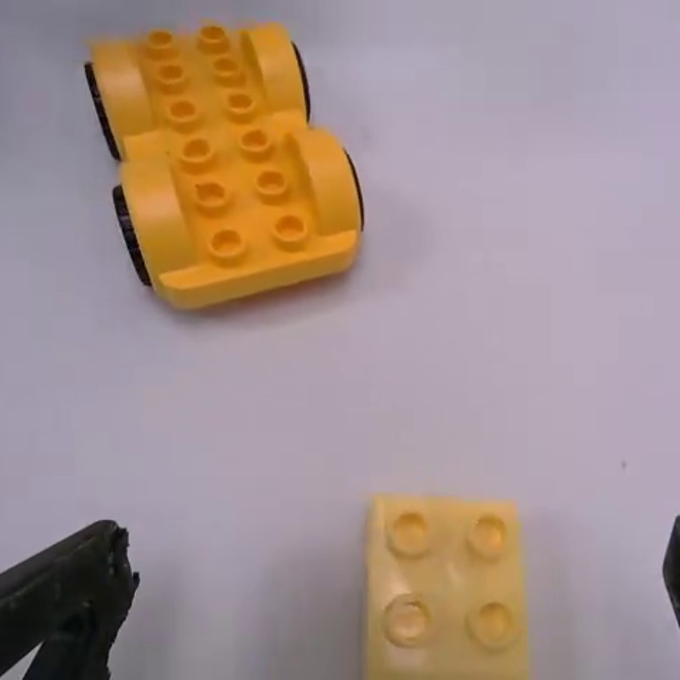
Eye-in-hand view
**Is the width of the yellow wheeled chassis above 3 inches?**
No.

